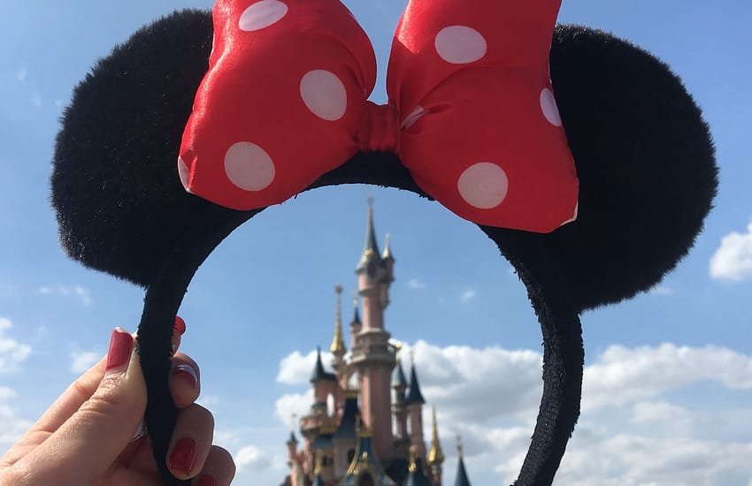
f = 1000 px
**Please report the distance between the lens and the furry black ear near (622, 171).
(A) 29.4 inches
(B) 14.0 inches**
B

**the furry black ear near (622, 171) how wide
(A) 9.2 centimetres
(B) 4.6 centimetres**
A

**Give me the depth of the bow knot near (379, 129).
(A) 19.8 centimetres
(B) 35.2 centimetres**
B

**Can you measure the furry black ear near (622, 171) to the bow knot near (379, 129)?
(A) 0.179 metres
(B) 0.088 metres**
B

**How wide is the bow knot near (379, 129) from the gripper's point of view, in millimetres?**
14 millimetres

